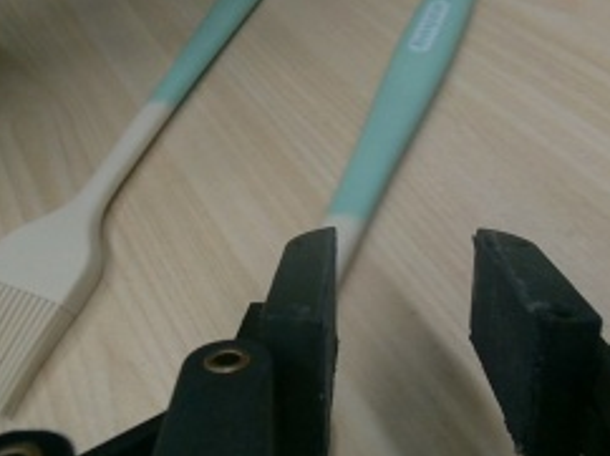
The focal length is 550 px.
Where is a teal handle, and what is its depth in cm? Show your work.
Pixel: (424, 51)
Edge pixels: (382, 84), (426, 104)
Span in pixels = √((426 − 382)² + (104 − 84)²) = 48 px
Actual span ≈ 1.4 cm
Distance = focal length × actual span ÷ span in pixels = 550 × 1.4 ÷ 48 = 16.0 cm
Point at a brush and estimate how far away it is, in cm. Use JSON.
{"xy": [28, 290], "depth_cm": 14.2}
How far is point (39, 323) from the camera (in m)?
0.137
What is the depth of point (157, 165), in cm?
16.7
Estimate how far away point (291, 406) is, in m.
0.075
